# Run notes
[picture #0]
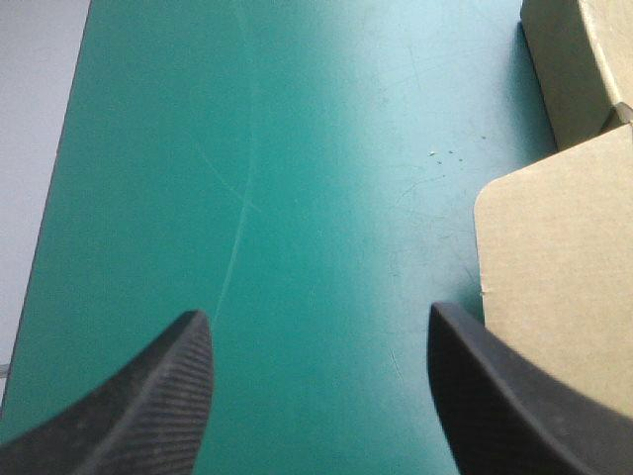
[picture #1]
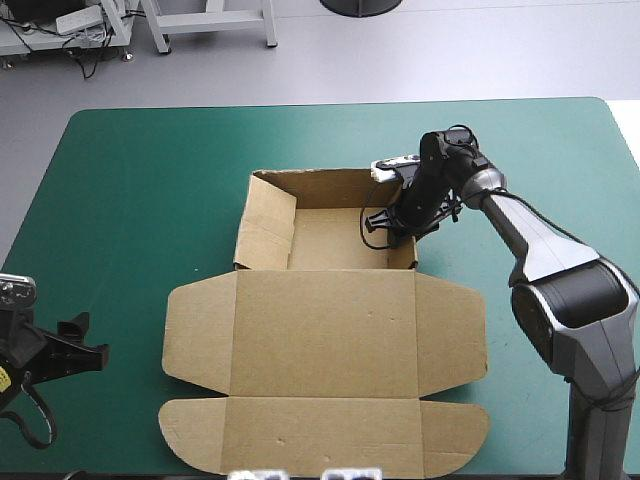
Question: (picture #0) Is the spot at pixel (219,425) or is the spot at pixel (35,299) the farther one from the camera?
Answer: The spot at pixel (35,299).

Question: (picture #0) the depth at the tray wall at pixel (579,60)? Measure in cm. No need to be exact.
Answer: 34 cm.

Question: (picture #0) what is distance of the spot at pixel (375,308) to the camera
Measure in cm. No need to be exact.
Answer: 36 cm.

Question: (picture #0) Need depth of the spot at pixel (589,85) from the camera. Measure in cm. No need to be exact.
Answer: 33 cm.

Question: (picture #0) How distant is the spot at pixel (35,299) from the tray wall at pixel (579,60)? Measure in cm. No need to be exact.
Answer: 46 cm.

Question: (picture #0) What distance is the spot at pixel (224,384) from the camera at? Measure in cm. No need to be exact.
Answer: 36 cm.

